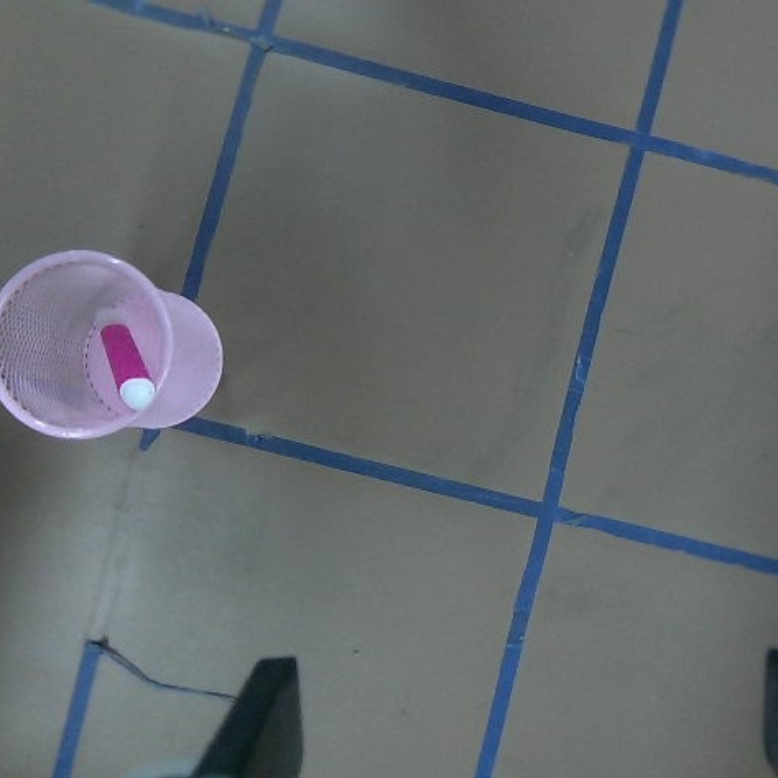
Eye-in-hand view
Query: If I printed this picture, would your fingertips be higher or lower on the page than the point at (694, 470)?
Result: In the picture, the fingertips appear lower than the point at (694, 470).
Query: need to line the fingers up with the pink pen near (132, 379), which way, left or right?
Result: left
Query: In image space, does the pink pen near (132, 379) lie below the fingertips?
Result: No.
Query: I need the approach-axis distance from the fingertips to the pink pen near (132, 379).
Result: 7.8 inches ahead.
